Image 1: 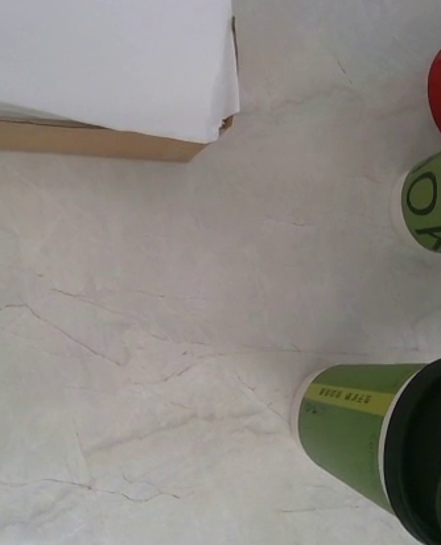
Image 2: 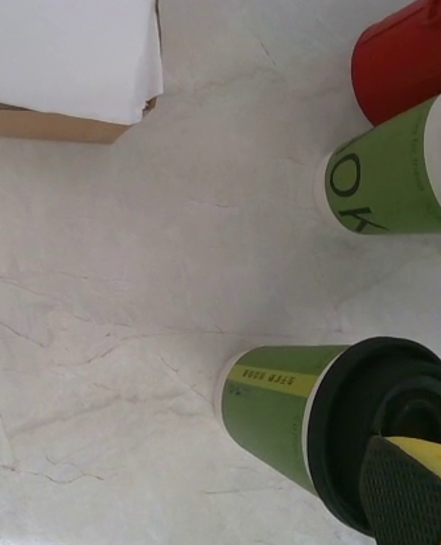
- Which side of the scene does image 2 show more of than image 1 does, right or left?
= right
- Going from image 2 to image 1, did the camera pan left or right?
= left
